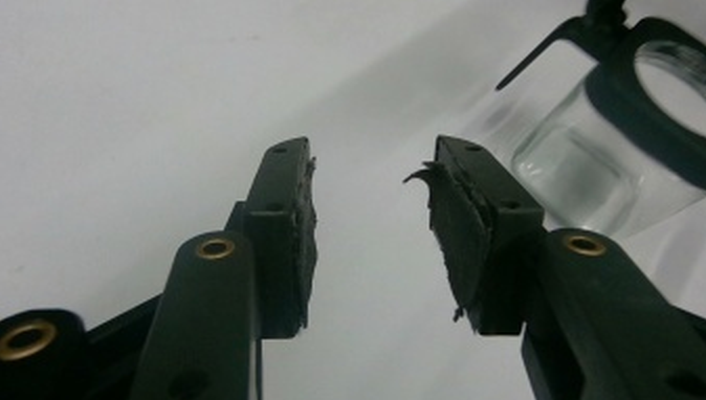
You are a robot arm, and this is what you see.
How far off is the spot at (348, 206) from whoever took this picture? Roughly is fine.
It's about 225 mm away.

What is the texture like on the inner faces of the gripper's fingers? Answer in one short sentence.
They look rough and ragged, with torn dark edges peeling away.

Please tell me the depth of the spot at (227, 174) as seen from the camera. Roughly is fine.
It's roughly 216 mm from the lens.

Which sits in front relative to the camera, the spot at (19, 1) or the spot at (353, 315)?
The spot at (353, 315) is closer.

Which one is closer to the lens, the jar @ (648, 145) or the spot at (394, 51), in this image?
The jar @ (648, 145), I think.

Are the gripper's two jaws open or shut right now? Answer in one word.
Open

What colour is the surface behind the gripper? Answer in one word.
White

